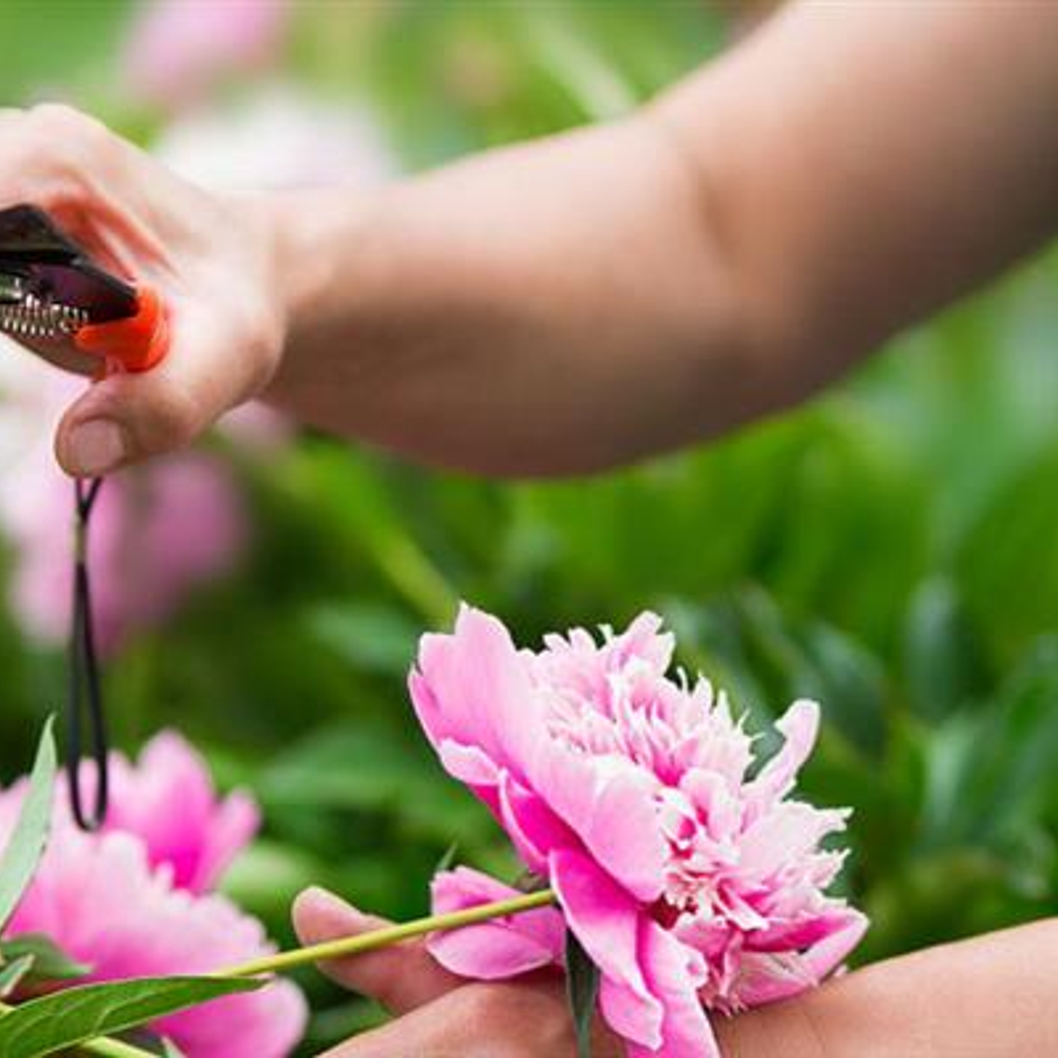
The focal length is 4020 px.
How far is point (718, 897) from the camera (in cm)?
84.4
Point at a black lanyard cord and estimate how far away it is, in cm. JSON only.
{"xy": [85, 678], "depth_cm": 105.6}
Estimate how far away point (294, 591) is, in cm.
159.6
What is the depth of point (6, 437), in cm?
148.3
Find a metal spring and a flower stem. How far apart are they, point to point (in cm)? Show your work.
Metal spring: at (27, 316), depth ≈ 87.5 cm
Flower stem: at (390, 935), depth ≈ 88.2 cm
Offset across the image ≈ 15.7 cm
Depth offset = 88.2 − 87.5 = 0.7 cm
Distance = √(offset across the image² + depth offset²) = √(15.7² + 0.7²) = 15.7 cm
